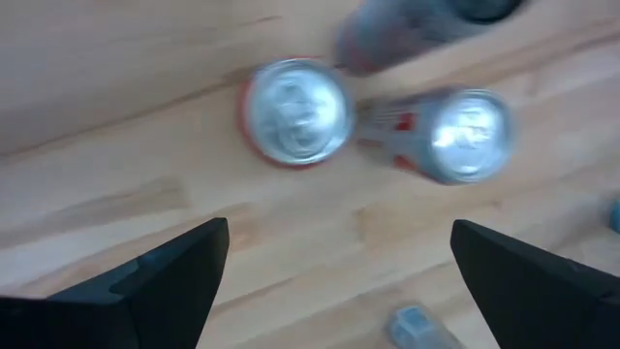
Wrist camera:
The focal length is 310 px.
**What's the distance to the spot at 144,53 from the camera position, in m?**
Somewhere near 0.254 m.

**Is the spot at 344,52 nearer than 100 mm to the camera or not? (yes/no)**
No

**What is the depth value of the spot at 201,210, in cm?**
I'd say 28.2 cm.

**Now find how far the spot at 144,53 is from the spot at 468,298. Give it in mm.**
Just about 402 mm.

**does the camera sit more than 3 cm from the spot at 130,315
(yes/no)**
Yes

